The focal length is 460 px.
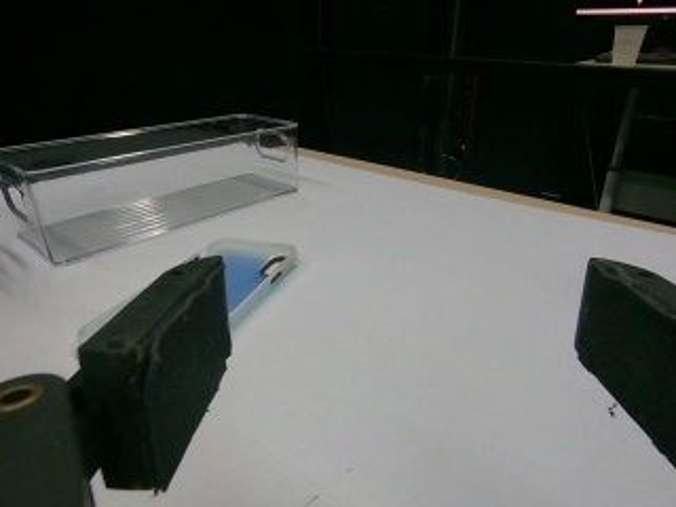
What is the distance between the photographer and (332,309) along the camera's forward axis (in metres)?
0.30

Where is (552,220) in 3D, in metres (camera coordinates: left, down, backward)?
(-0.205, -0.031, -0.426)

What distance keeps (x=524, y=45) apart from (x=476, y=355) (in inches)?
67.99

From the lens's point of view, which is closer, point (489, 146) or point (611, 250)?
point (611, 250)

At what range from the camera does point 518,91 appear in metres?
1.80

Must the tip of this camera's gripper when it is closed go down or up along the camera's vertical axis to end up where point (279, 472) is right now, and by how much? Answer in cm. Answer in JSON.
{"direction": "down", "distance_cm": 8.3}

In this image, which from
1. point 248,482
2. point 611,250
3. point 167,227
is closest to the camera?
point 248,482

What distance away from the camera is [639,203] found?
1.53m

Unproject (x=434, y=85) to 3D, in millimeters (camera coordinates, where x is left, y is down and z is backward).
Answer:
(-389, -677, -1828)

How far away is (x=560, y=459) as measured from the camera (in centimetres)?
18.9

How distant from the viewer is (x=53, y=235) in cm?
35.3

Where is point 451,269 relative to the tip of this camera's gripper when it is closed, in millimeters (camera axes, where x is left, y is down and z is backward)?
(-71, 6, -232)

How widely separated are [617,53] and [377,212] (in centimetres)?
108.5

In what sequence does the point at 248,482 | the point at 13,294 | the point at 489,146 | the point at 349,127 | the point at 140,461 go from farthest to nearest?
1. the point at 489,146
2. the point at 349,127
3. the point at 13,294
4. the point at 248,482
5. the point at 140,461

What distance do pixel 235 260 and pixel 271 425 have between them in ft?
0.56

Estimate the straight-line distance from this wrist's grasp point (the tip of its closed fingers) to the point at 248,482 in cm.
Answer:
12.3

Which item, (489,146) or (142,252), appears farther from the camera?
(489,146)

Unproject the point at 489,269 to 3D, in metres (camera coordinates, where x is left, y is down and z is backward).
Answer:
(-0.115, 0.012, -0.342)

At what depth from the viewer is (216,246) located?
377 mm

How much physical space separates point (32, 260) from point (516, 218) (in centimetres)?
41.7

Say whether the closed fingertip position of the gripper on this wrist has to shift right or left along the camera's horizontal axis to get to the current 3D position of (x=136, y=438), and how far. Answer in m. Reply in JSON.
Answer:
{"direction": "left", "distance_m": 0.041}

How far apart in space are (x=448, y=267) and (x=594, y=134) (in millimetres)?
1714

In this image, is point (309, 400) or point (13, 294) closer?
point (309, 400)

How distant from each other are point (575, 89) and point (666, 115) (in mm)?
326

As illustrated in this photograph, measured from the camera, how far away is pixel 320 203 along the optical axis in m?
0.48

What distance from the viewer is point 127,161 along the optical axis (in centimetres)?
37.5

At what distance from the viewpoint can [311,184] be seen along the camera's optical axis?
54.3cm
